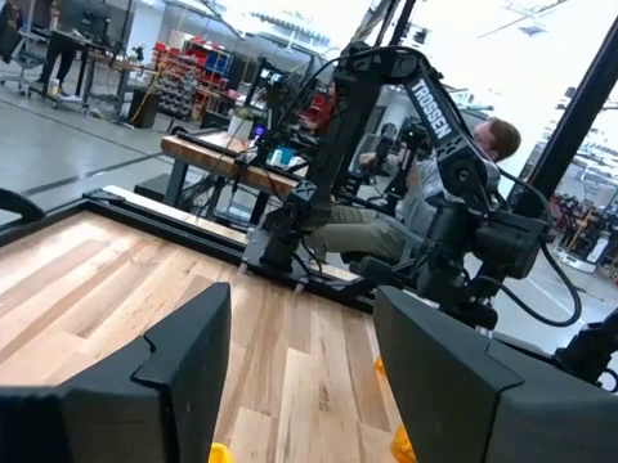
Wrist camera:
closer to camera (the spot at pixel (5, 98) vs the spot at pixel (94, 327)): spot at pixel (94, 327)
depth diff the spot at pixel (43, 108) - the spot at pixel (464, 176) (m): 4.3
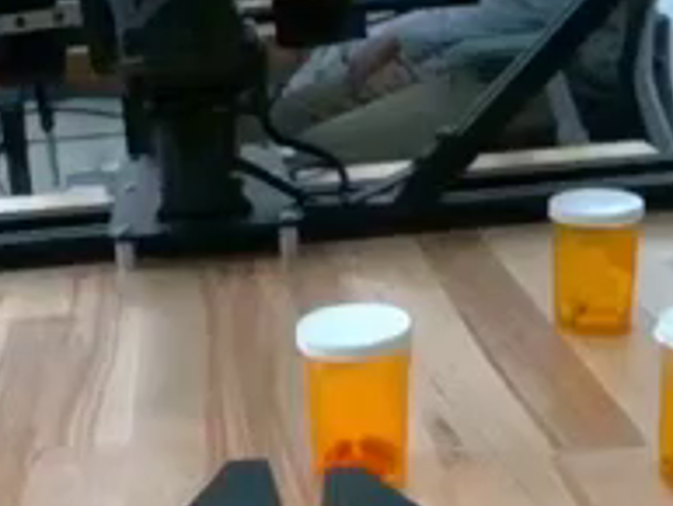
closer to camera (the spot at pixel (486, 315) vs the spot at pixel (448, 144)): spot at pixel (486, 315)
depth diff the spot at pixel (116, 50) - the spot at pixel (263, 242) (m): -0.2
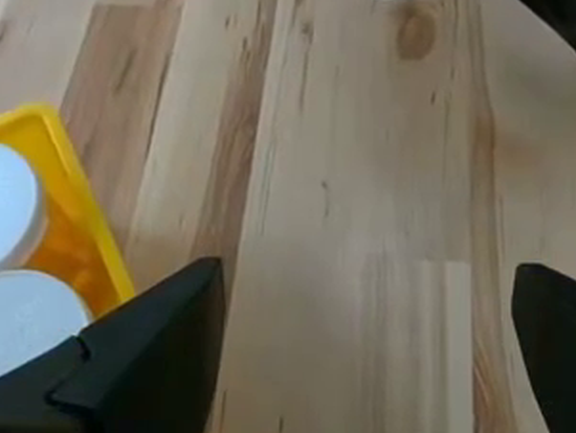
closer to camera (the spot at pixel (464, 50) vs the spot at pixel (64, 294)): spot at pixel (64, 294)
